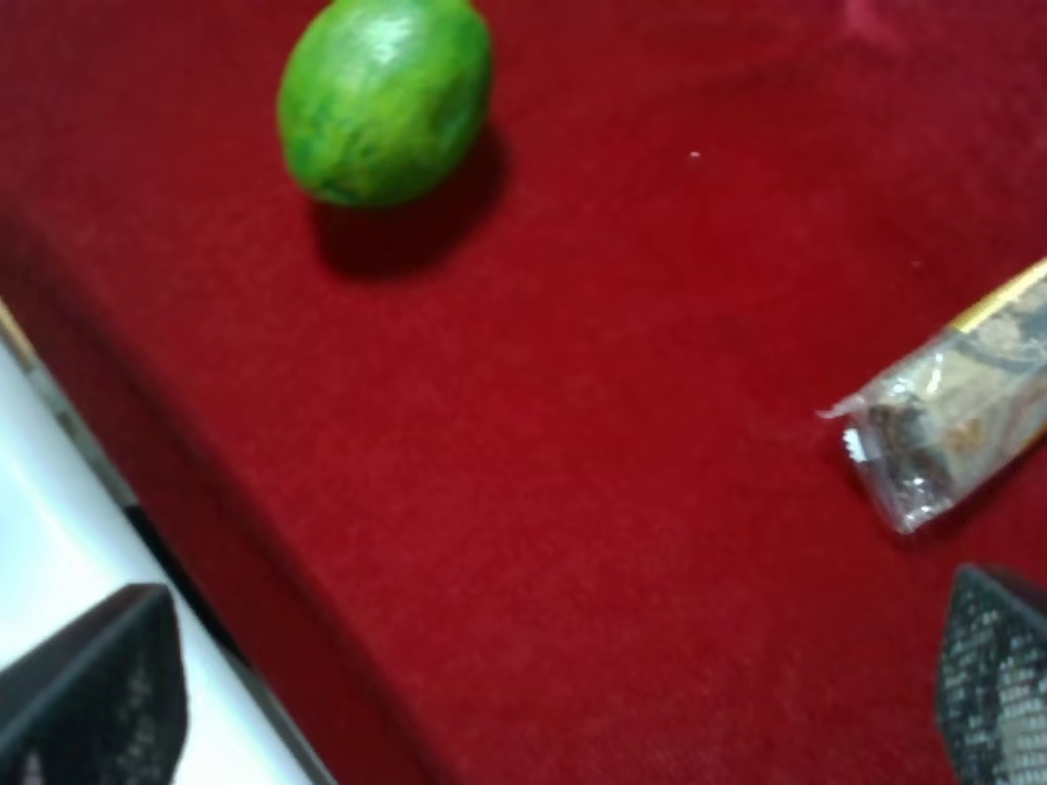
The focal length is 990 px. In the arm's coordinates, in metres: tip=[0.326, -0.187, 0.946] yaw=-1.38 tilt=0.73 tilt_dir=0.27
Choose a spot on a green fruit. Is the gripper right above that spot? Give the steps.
Green fruit: at (386, 77)
Spot straight below the gripper: (557, 699)
Offset right in the picture ≈ -0.050 m
Offset up in the picture ≈ 0.187 m
Picture right, in the arm's axes = (cos(yaw), sin(yaw)) = (cos(-1.38), sin(-1.38)) = (0.190, -0.982)
Picture up, in the arm's axes = (-sin(yaw), cos(yaw)) = (0.982, 0.190)
Move = offset right × picture right + offset up × picture up = -0.050 × (0.190, -0.982) + 0.187 × (0.982, 0.190) = (0.174, 0.085) m
Goal = tip + move = (0.326, -0.187) + (0.174, 0.085) = (0.500, -0.102) m
Distance to move = √(0.174² + 0.085²) = 0.194 m
Lined up (within 0.02 m)? 0.194 ≥ 0.02, so no
